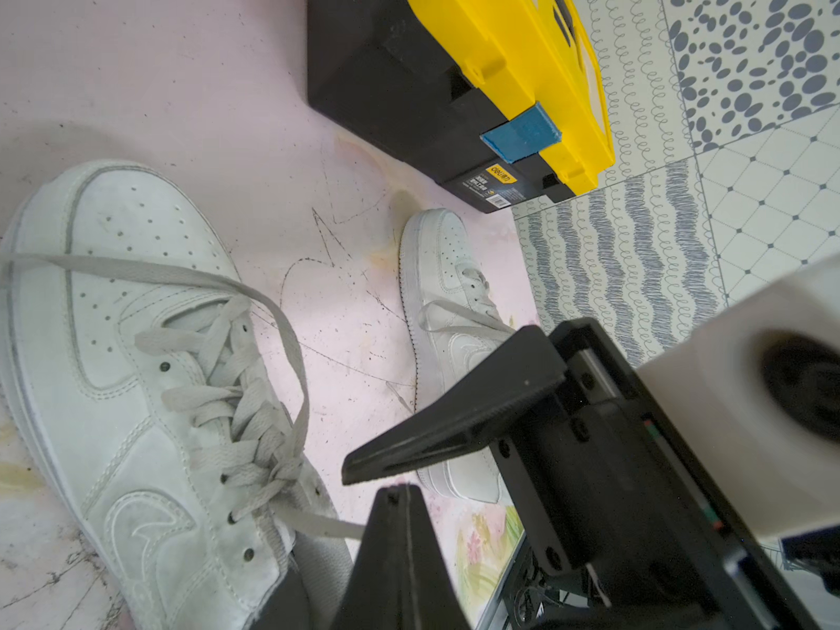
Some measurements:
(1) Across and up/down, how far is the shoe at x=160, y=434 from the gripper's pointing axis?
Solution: 9.8 centimetres to the left, 2.2 centimetres down
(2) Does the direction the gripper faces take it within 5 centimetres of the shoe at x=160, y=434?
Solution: no
